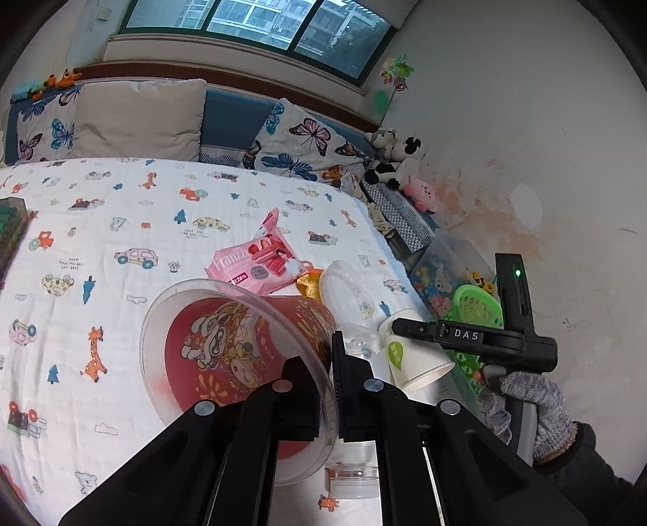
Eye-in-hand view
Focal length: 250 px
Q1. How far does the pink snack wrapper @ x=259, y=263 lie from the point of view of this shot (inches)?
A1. 10.2 in

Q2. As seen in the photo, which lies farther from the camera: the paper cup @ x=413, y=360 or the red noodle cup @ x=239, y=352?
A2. the paper cup

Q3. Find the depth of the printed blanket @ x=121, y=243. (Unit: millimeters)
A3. 218 mm

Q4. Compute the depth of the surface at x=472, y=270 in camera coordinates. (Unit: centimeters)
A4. 101.1 cm

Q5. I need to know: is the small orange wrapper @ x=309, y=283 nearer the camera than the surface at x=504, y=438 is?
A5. no

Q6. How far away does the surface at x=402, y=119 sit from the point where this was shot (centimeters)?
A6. 134.7 cm

